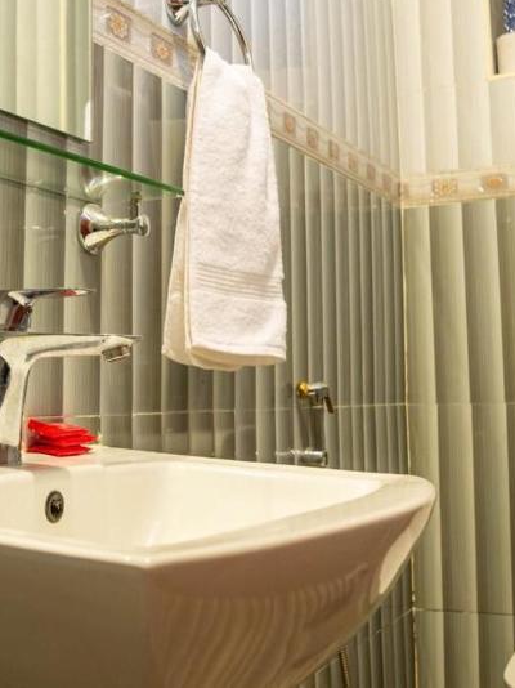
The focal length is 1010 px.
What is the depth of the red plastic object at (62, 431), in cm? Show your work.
Opposite edges: (26, 426), (96, 435)
Physical size ≈ 8.3 cm
Size in pixels = sqrt((96 - 26)^2 + (435 - 426)^2) = 71 px
Distance = focal length * physical size / size in pixels = 1010 * 8.3 / 71 = 118.1 cm
